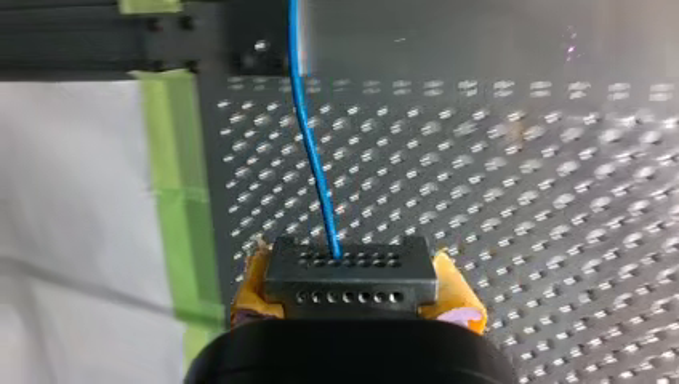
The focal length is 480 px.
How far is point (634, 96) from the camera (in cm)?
25.9
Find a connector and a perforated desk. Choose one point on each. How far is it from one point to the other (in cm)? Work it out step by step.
Connector: pixel (349, 271), depth ≈ 11.5 cm
Perforated desk: pixel (561, 184), depth ≈ 28.6 cm
Offset across the image ≈ 13.1 cm
Depth offset = 28.6 − 11.5 = 17.1 cm
Total distance = √(offset across the image² + depth offset²) = √(13.1² + 17.1²) = 21.5 cm
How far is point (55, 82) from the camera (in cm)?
40.1
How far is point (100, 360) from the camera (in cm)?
50.0
